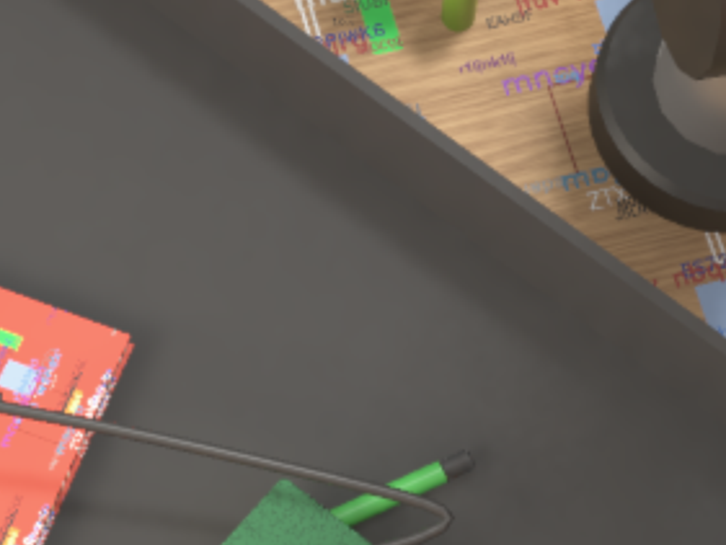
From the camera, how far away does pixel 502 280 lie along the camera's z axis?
0.73m

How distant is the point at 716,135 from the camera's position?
0.70 m

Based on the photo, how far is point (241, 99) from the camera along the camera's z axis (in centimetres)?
75.8

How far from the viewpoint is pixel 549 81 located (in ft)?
2.52

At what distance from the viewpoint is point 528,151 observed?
75.4 cm

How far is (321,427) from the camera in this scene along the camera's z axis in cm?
70.4

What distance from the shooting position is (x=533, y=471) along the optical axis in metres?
0.70

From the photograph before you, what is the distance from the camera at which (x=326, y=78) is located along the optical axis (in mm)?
697

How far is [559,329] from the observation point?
0.72m

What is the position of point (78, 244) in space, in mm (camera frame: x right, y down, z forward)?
(-128, -13, 733)
